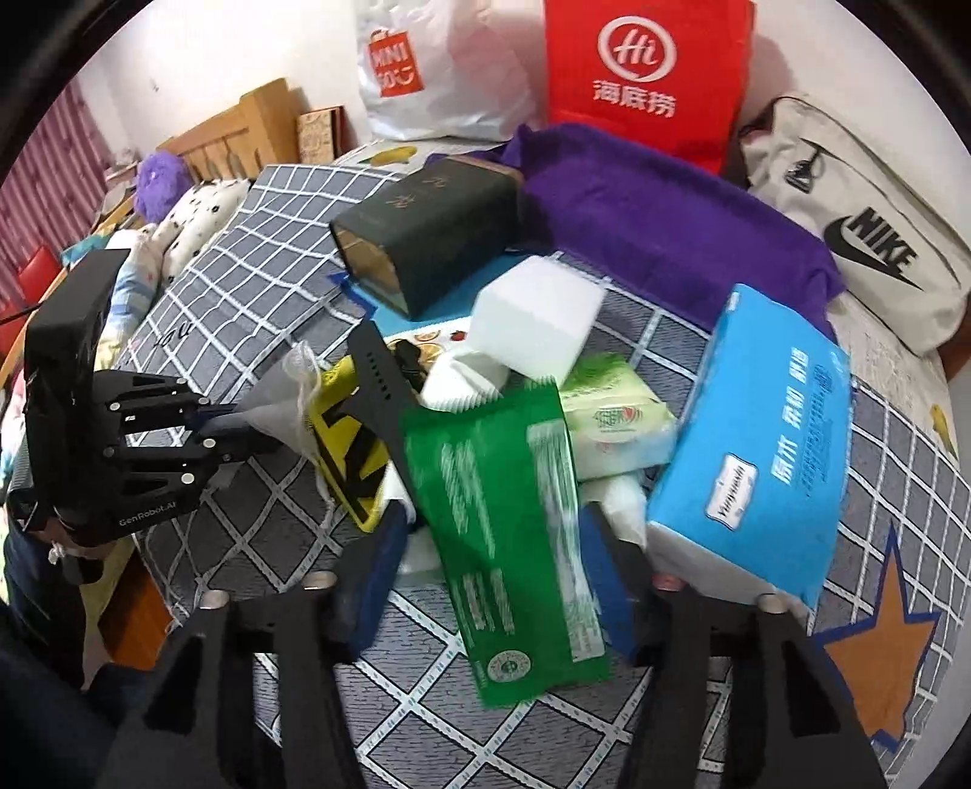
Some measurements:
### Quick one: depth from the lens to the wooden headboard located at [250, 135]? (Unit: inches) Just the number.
24.9

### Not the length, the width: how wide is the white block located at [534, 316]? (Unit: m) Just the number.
0.050

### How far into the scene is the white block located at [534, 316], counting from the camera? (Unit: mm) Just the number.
156

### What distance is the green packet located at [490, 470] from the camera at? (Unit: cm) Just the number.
11.7

